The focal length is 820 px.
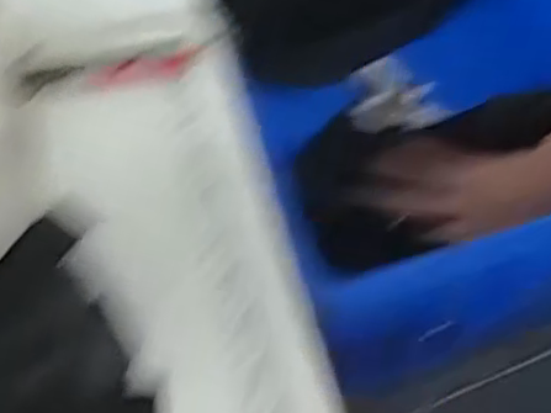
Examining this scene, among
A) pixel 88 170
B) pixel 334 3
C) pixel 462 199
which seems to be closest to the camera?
pixel 88 170

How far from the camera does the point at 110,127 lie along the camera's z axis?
1.456ft

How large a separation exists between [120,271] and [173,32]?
0.16 metres

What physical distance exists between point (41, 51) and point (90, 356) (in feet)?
0.62

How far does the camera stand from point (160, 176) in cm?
42.5

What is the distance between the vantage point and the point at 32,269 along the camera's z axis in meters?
0.39

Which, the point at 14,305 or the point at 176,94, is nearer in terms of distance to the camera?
the point at 14,305

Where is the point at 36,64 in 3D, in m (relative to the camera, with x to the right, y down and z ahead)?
(-0.134, -0.079, 0.453)

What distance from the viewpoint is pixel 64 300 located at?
377 millimetres

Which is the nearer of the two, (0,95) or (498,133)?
(0,95)

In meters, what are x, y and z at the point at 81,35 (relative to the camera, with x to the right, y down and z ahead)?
(-0.112, -0.099, 0.471)

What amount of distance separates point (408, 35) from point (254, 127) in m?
0.42

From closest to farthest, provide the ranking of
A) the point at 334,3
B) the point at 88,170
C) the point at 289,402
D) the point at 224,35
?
the point at 289,402 < the point at 88,170 < the point at 224,35 < the point at 334,3

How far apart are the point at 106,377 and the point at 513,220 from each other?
33.6 centimetres

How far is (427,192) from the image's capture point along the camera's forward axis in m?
0.61

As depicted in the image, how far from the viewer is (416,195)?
24.22 inches

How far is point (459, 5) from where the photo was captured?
78.8cm

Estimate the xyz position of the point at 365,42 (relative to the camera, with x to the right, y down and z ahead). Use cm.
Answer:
(8.7, -15.9, 80.3)

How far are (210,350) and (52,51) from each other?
20.3 centimetres

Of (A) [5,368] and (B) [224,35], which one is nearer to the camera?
(A) [5,368]

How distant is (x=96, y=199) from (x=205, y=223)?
0.06m

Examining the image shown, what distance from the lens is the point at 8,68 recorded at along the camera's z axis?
17.46 inches

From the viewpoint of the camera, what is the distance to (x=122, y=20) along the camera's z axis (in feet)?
1.59
